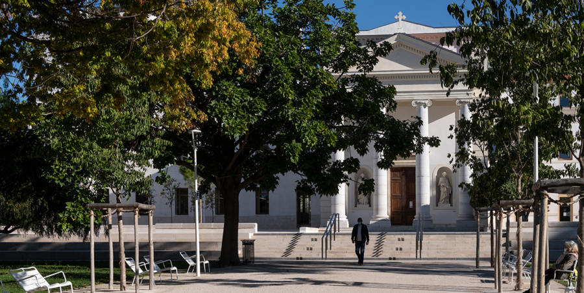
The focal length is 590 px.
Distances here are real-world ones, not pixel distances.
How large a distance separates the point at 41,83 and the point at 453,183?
2993 cm

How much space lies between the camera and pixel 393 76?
3556 centimetres

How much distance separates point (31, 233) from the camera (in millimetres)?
34438

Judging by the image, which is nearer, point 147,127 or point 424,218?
point 147,127

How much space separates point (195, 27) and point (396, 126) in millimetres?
10052

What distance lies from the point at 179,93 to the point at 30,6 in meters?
3.27

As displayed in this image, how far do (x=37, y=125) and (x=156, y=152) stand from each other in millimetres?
3382

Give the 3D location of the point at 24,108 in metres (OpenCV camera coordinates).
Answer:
(-5.37, -0.75, 11.87)

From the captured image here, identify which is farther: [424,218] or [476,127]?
[424,218]

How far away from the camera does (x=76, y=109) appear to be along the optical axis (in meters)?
12.0

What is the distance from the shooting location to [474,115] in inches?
774

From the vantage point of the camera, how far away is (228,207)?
2091 cm

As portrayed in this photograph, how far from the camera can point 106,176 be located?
16.9m

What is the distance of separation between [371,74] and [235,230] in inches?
678

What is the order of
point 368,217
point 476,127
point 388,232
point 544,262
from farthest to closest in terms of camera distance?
point 368,217 → point 388,232 → point 476,127 → point 544,262

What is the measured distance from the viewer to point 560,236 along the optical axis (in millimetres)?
27297

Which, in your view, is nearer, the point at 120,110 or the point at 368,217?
the point at 120,110

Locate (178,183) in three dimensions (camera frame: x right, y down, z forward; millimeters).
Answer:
(-7943, 2580, 41281)

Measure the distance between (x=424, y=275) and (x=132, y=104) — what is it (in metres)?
9.85

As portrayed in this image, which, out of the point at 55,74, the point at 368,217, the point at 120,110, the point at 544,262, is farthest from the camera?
the point at 368,217

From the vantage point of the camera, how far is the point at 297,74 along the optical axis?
17.8 m

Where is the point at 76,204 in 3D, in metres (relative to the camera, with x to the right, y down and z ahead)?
(-6.32, 1.69, 17.33)

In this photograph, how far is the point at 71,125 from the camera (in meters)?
16.3
